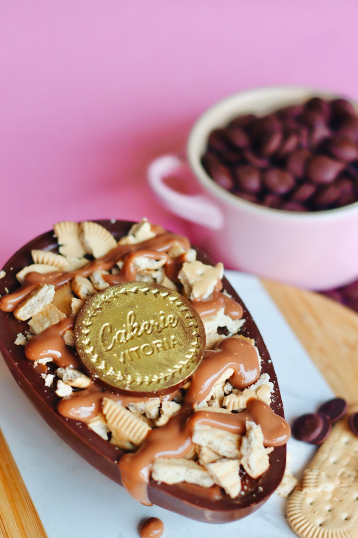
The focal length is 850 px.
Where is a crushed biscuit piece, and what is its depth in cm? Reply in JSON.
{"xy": [180, 472], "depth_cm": 26.7}
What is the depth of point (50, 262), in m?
0.320
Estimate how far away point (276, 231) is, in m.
0.392
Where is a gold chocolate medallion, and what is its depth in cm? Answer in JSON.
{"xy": [140, 338], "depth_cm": 29.4}
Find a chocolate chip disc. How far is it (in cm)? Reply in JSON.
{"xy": [307, 427], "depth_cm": 33.5}
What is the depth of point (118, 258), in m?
0.319
